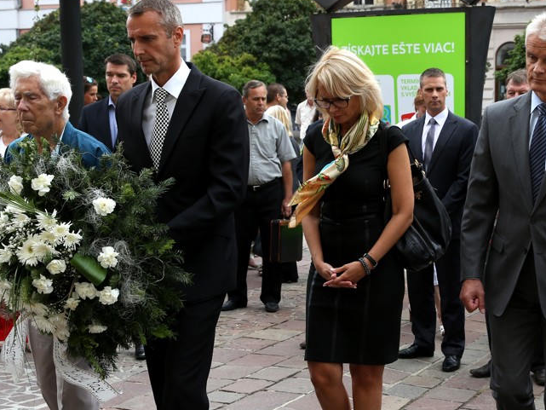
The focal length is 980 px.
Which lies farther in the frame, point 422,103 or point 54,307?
point 422,103

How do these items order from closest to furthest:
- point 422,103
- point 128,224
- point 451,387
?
point 128,224, point 451,387, point 422,103

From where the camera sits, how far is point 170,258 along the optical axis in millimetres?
3945

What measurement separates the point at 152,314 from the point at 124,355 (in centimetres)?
382

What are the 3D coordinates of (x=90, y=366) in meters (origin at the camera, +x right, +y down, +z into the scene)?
(-0.74, 0.66, 4.03)

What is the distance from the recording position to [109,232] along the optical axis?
3.79m

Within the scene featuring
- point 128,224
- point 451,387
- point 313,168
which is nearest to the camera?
point 128,224

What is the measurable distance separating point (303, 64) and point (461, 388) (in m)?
34.8

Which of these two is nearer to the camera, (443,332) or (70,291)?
(70,291)

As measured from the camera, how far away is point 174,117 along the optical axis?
4057 millimetres

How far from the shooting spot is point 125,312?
3.81 m

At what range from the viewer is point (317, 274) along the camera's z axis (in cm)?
438

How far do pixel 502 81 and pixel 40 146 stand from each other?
3467cm

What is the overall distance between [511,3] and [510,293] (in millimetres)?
41376

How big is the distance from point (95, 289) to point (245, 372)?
329cm

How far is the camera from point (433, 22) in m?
9.51

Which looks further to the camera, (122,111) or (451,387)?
(451,387)

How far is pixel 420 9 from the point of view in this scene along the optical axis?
9918 mm

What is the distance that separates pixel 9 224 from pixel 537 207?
209 centimetres

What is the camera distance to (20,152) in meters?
4.09

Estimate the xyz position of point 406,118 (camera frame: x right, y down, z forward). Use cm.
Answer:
(134, -86, 985)

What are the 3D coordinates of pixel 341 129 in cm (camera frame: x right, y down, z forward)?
(31, -34, 441)

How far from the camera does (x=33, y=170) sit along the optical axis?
152 inches
